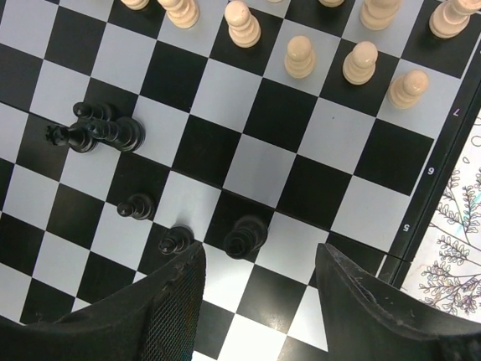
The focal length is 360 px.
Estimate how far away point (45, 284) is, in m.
0.223
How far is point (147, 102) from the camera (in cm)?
20.3
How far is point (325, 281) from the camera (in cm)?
12.6
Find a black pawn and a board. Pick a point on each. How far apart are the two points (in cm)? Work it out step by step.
Black pawn: pixel (245, 238), depth ≈ 18.5 cm
Board: pixel (297, 152), depth ≈ 19.4 cm
Difference in the image plane ≈ 5.3 cm
Depth difference = 19.4 − 18.5 = 0.9 cm
Total distance = √(difference in the image plane² + depth difference²) = √(5.3² + 0.9²) = 5.4 cm
